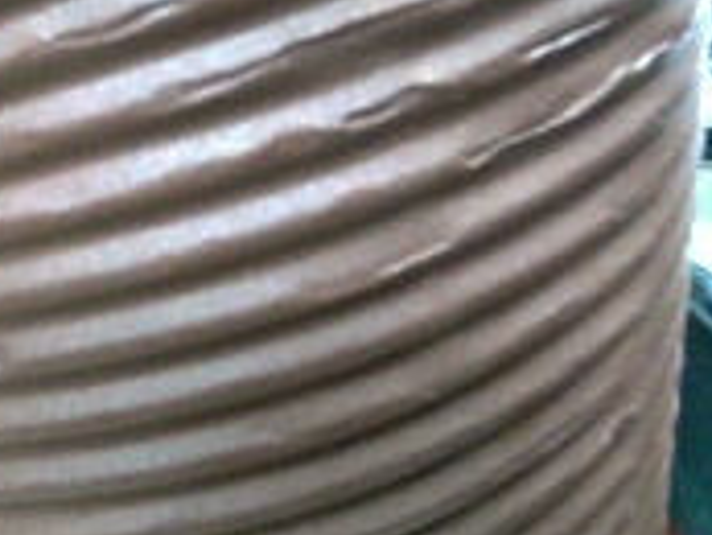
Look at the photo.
1. What is the true 3D distance from point (376, 512) to the cup at (248, 224)?
1.9 cm.
2. Can you tell how far the cup at (248, 224) is from the camera?
4.6 cm.
3. Could you check if point (141, 528) is closer to the camera than 2 cm?
No.
